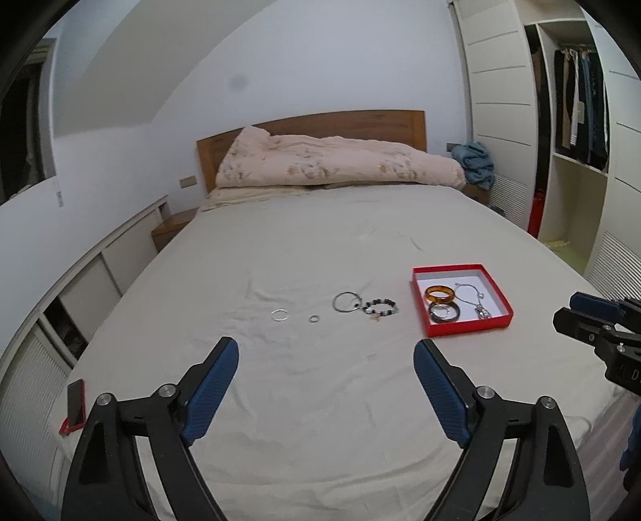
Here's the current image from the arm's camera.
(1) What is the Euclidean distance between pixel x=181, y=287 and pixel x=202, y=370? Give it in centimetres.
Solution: approx. 78.0 cm
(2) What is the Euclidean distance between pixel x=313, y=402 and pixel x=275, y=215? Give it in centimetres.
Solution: approx. 97.3 cm
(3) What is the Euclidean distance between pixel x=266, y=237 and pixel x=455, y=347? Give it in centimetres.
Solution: approx. 78.8 cm
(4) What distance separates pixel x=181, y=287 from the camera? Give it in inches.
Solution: approx. 28.7 in
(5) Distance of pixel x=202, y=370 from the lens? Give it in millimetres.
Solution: approx. 83 mm
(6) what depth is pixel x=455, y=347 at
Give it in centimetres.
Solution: approx. 42.0 cm
